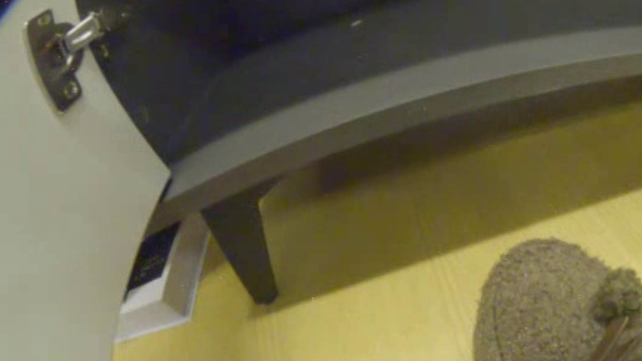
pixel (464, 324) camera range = 17.3 cm
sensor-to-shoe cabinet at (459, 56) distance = 16.7 cm
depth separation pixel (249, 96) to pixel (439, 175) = 3.9 cm
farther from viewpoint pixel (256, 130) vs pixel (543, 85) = pixel (256, 130)
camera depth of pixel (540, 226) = 19.7 cm
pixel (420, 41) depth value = 20.3 cm
